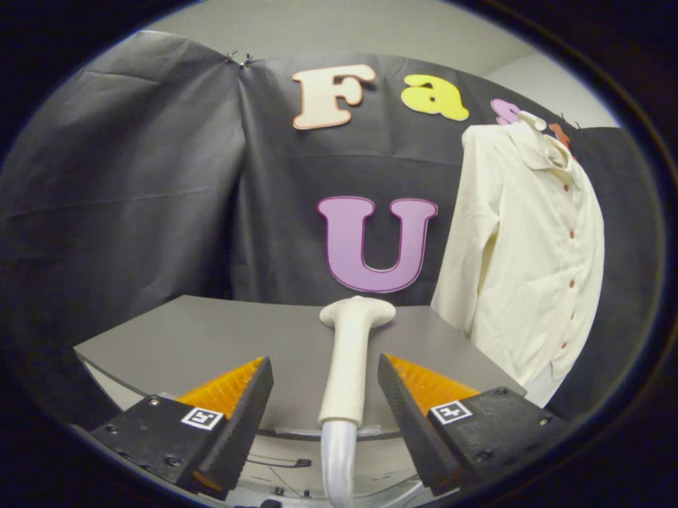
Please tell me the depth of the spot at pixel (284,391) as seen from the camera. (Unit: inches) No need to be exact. Roughly 7 in
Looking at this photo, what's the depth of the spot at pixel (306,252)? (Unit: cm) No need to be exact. Roughly 65 cm
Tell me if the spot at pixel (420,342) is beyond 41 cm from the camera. No
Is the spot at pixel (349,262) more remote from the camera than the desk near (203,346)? Yes
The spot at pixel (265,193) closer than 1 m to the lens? Yes
